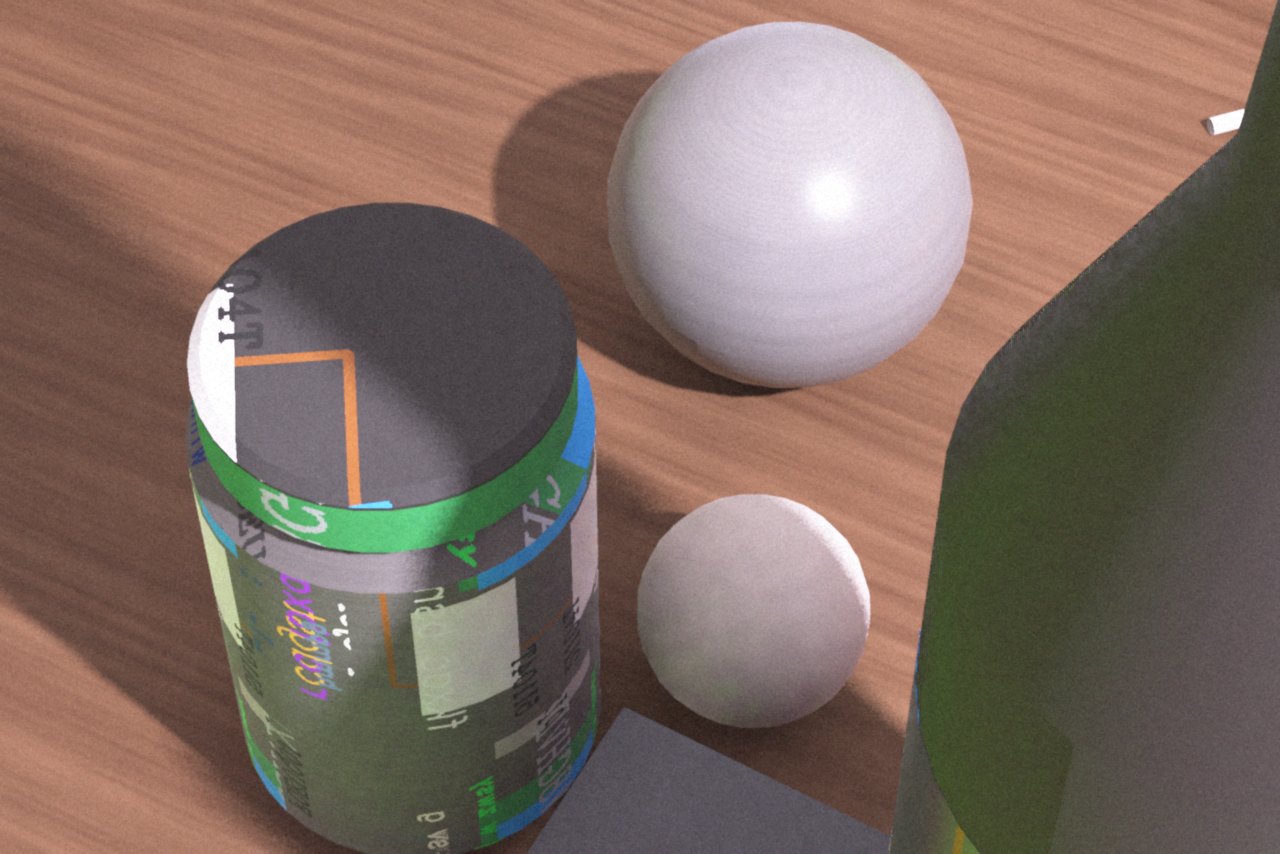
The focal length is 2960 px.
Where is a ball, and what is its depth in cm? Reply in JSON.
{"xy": [753, 611], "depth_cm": 48.5}
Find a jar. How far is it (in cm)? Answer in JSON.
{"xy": [400, 524], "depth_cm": 41.8}
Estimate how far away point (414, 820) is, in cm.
48.1
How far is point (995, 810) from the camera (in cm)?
32.1
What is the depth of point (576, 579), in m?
0.456
